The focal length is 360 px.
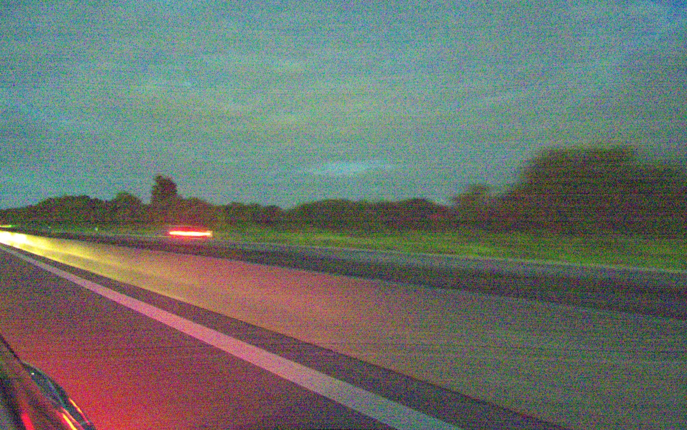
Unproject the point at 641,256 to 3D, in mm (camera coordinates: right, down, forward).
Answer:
(16347, 2209, 19274)

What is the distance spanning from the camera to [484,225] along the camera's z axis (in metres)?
27.1

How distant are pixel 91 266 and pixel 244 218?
37019mm

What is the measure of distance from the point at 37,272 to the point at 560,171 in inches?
1047

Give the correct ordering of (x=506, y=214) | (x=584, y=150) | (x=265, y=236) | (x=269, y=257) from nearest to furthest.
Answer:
(x=269, y=257)
(x=584, y=150)
(x=506, y=214)
(x=265, y=236)

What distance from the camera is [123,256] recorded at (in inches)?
365

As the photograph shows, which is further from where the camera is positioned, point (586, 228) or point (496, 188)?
point (496, 188)

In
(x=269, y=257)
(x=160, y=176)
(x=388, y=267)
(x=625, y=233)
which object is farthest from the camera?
(x=160, y=176)

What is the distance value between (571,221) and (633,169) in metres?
4.31

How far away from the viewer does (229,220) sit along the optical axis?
162 ft

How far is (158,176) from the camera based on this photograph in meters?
66.7

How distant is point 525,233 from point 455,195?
5.99 m

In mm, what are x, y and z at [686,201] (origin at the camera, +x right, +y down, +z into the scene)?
(18928, -627, 19377)

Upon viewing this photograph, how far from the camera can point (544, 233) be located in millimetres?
23887

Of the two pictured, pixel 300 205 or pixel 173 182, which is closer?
pixel 300 205

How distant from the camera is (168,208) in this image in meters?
64.3

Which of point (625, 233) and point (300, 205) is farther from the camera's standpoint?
point (300, 205)

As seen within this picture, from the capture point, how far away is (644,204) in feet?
67.0

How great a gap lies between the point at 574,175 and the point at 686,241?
642 cm

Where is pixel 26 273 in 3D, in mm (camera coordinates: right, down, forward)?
(-9308, 1734, 10654)

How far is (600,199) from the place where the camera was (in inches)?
847

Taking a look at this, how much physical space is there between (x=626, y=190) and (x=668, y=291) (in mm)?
21124

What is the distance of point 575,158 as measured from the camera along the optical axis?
2363cm
